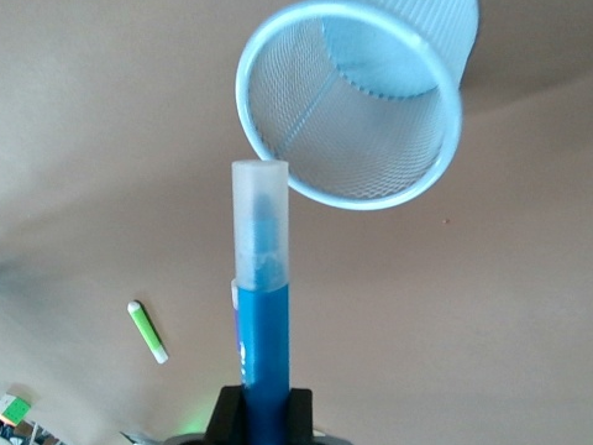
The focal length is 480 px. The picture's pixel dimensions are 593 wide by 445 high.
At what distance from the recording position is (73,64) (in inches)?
14.26

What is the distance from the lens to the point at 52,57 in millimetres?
366

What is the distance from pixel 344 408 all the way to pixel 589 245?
1.254 ft

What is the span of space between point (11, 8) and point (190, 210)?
0.649ft

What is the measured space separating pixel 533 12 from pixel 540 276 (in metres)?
0.179

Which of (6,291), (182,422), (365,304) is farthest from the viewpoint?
(182,422)

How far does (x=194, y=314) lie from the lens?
1.854 ft

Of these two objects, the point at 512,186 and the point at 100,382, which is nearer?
the point at 512,186

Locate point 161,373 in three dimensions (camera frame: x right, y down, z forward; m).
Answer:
(-0.216, 0.242, 0.755)

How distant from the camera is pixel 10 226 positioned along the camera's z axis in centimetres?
59.9

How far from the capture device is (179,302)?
0.559 metres

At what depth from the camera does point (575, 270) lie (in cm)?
31.1

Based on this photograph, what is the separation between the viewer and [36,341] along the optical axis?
0.907 m

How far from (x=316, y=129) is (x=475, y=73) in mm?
90

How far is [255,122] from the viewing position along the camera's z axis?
208mm

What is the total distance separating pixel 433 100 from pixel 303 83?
6.9 centimetres

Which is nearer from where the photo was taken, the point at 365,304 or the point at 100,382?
the point at 365,304

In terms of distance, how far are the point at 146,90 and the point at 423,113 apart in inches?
8.12

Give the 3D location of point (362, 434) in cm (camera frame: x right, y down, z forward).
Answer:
(8.7, 27.9, 61.4)

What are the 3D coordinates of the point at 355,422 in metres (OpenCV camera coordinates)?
(0.075, 0.256, 0.601)

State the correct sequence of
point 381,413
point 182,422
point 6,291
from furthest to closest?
point 182,422
point 6,291
point 381,413

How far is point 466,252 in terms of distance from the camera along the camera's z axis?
1.107 feet

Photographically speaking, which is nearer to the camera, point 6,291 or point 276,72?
point 276,72
